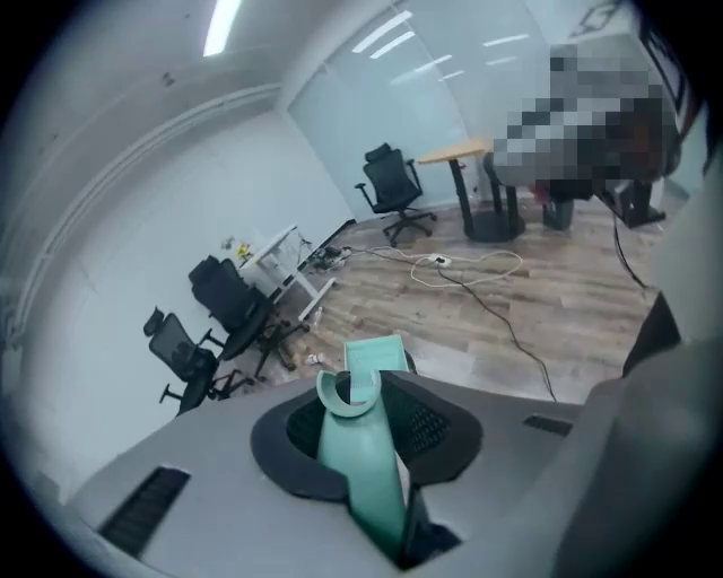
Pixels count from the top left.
Prompt: How far into the scene is the surface at (x=488, y=247), counting from the camera in meters?
Response: Approximately 1.19 metres.

Prompt: distance camera the black office chairs @ (x=225, y=299)
Report lengths in meters.
Response: Approximately 1.35 metres.

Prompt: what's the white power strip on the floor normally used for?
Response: plugging in electrical devices

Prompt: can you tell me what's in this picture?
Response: a fisheye view of an office room with black rolling chairs, a round-based table, cables on a wood-look floor, and a green plastic-looking object up close in front of the camera.

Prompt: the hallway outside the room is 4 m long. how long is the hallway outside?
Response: 4 m

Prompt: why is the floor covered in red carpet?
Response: it isn't, it's a wood-look floor

